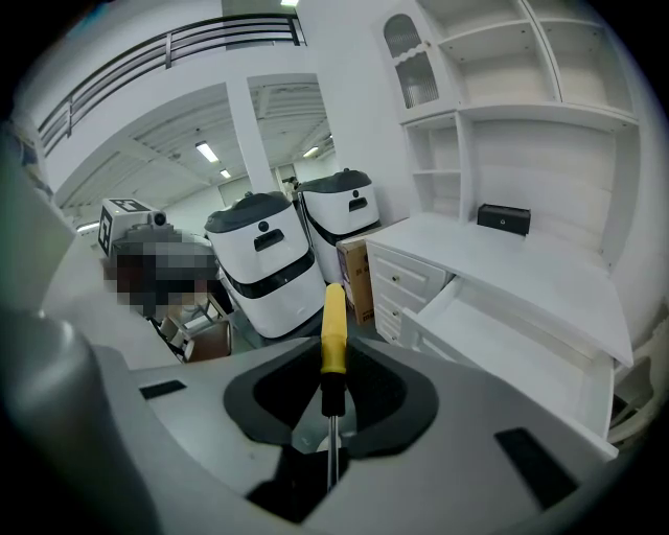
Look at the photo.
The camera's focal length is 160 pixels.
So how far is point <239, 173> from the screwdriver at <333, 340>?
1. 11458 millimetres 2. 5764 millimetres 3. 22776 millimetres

2.

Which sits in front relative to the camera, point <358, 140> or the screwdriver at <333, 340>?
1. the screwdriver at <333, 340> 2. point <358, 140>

1.

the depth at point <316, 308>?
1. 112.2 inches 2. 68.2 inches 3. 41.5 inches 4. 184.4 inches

3.

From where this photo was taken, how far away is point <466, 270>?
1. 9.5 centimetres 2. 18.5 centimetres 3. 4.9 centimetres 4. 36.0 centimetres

4.

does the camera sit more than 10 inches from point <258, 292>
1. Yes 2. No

1.

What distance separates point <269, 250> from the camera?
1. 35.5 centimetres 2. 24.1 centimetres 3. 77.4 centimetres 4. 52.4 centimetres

3.

